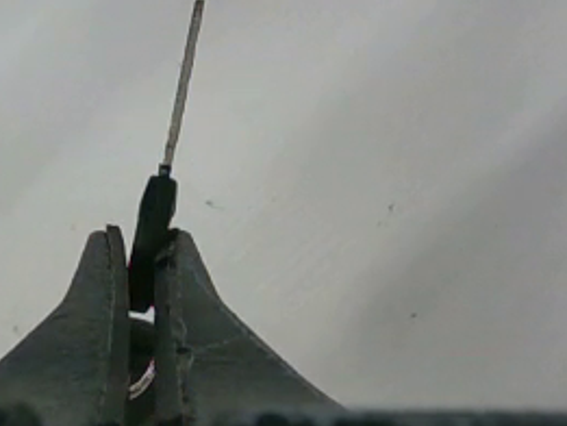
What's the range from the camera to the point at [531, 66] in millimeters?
roughly 268 millimetres
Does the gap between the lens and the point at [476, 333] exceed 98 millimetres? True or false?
true
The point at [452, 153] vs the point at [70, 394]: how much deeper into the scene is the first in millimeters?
roughly 190 millimetres
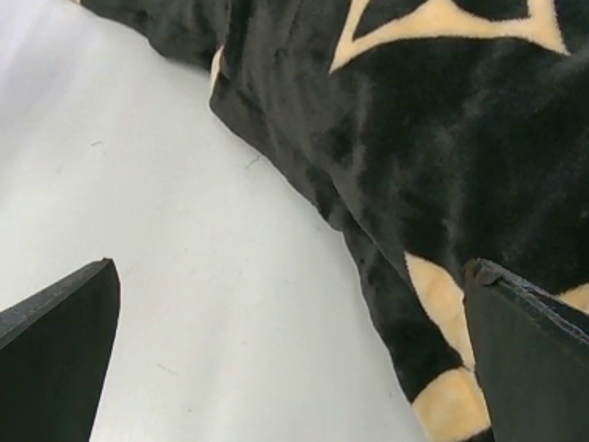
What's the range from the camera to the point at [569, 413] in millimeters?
roughly 94 millimetres
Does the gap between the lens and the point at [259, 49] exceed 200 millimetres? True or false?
true
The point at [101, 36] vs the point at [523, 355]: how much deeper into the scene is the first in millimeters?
roughly 472 millimetres
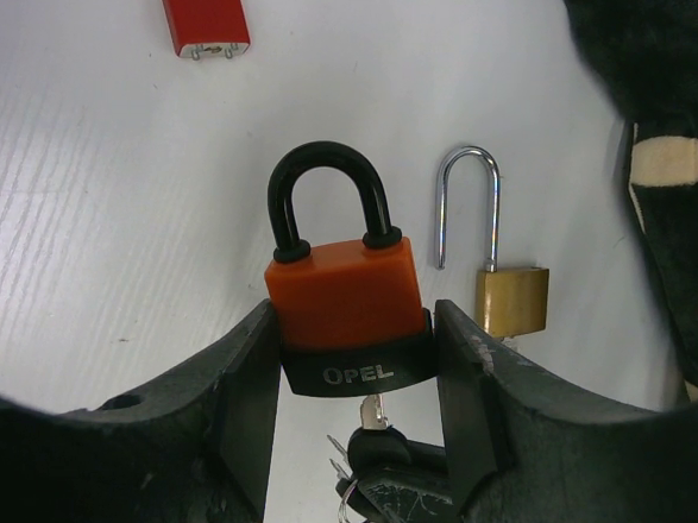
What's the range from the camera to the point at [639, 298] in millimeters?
roughly 384 millimetres
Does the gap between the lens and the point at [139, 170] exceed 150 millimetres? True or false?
true
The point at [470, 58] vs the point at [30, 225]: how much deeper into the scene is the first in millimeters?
roughly 72 millimetres
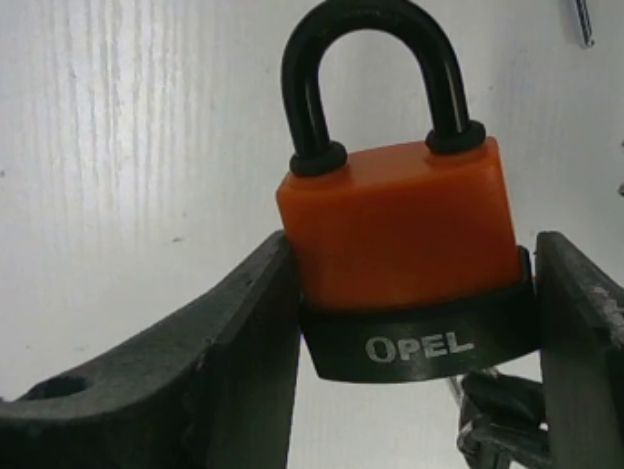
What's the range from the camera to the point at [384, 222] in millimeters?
roughly 123 millimetres
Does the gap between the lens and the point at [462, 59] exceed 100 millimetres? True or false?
true
